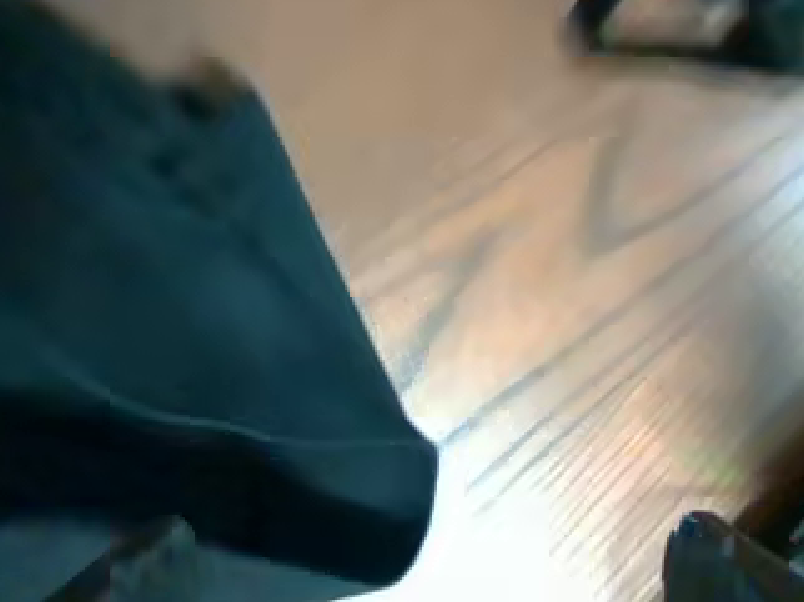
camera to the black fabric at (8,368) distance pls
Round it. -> 25 cm
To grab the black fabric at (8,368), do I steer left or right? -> left
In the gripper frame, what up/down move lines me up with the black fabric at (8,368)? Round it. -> down 7 cm
